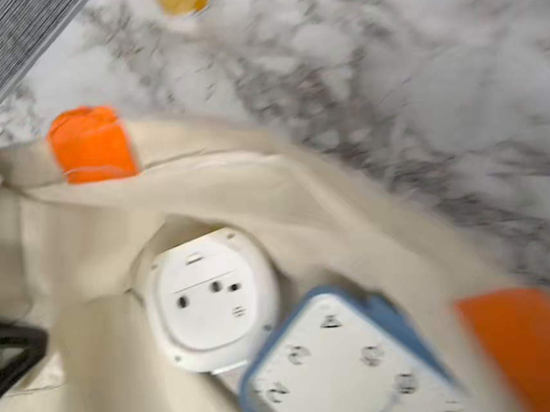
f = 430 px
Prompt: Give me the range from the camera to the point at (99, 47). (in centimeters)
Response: It's 48.2 cm away.

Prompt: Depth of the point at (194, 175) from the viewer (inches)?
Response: It's roughly 9.5 in from the lens.

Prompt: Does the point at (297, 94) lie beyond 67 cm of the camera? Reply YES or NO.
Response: NO

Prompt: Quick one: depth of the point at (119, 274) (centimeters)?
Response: 30.9 cm, roughly.

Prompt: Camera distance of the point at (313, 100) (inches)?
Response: About 17.3 in.

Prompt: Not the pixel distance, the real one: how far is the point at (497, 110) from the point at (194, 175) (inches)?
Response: About 11.4 in.

